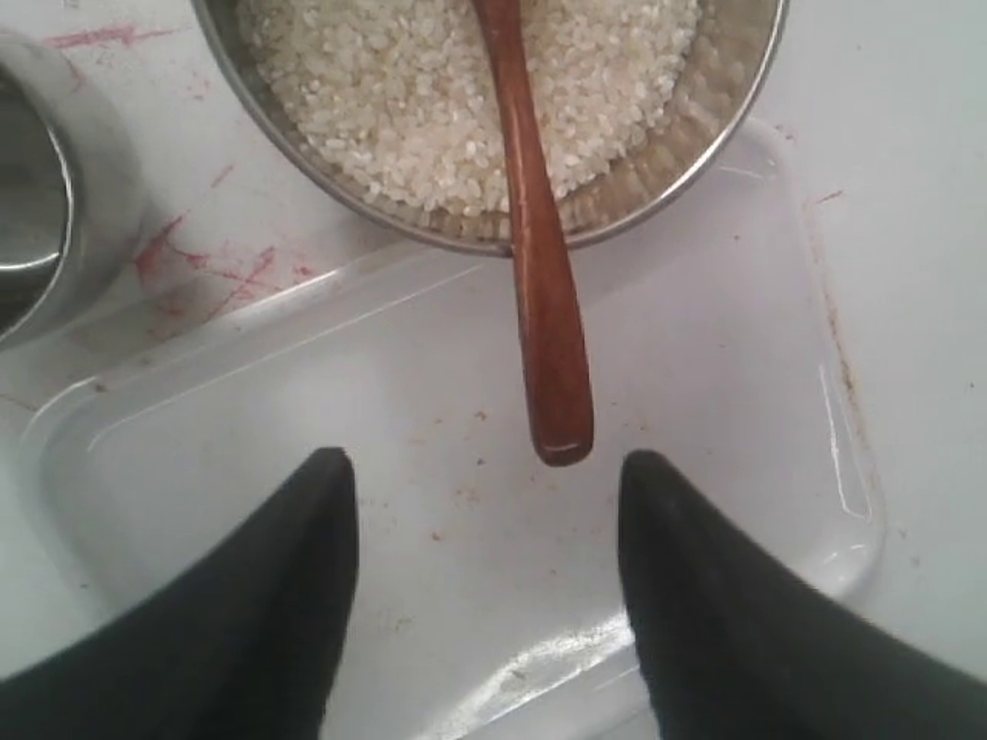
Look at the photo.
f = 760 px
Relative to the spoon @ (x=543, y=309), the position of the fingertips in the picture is lower.
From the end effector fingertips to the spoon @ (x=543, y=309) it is 6.9 cm.
